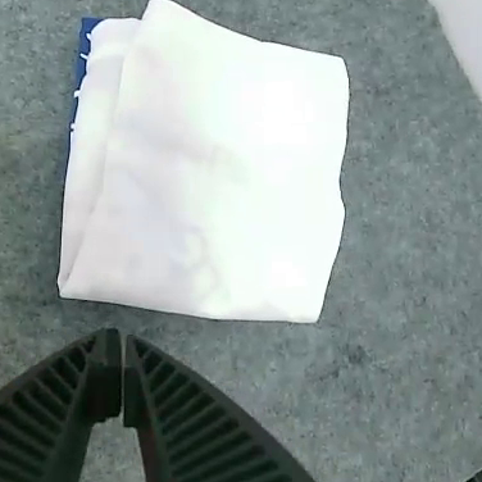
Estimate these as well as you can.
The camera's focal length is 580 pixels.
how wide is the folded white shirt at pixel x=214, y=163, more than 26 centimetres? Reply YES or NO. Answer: NO
